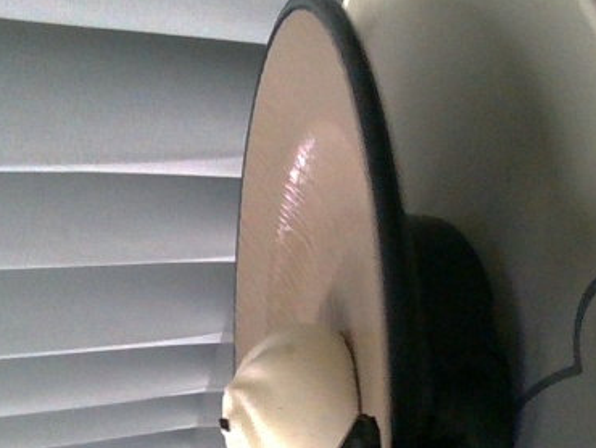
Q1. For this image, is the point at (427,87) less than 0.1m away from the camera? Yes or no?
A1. No.

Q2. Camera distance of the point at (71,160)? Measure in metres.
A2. Around 0.386m.

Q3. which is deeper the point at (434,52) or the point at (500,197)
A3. The point at (434,52).

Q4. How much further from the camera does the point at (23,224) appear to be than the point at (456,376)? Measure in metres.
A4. Around 0.318m.

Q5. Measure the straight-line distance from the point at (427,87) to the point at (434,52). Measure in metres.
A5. Around 0.010m.

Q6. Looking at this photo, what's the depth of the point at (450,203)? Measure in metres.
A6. Around 0.184m.

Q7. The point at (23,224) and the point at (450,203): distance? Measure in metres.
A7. Around 0.367m.

